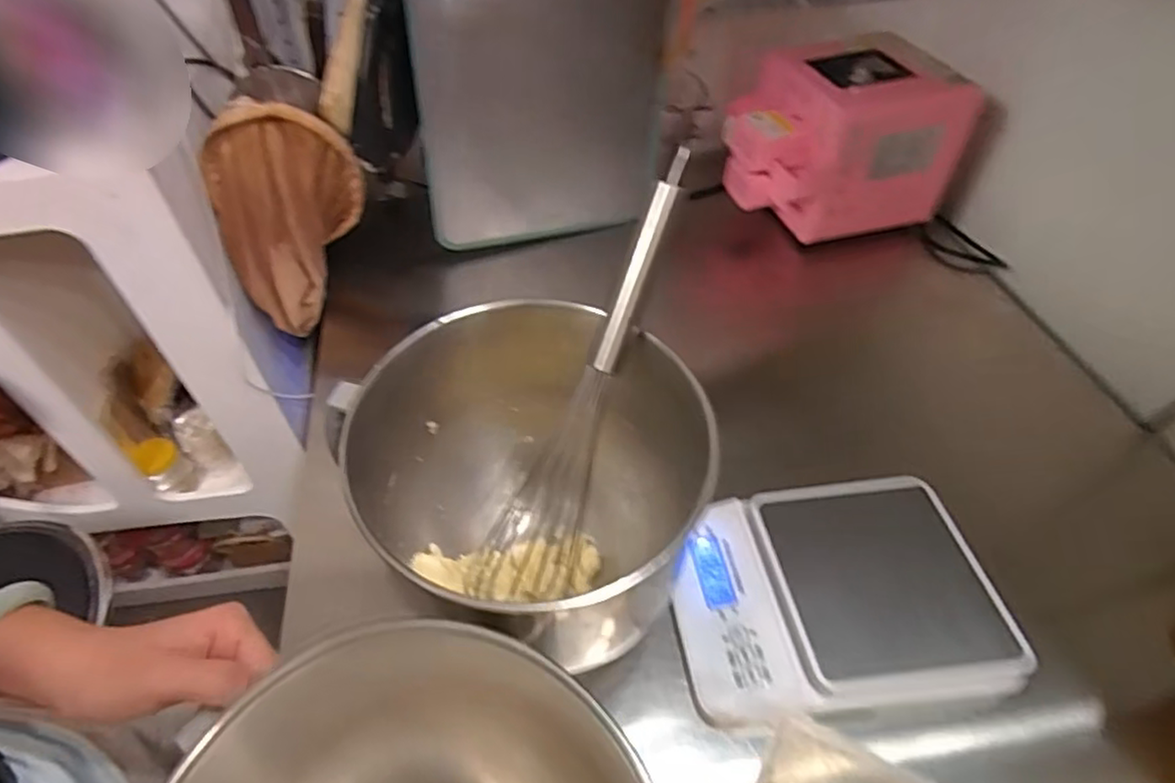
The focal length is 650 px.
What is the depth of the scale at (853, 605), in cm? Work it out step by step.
Edge pixels: (677, 638), (1001, 596)
Physical size: about 24.8 cm
Size in the image = sqrt((1001 - 677)^2 + (638 - 596)^2) = 327 px
Depth = focal length * physical size / size in the image = 650 * 24.8 / 327 = 49.3 cm
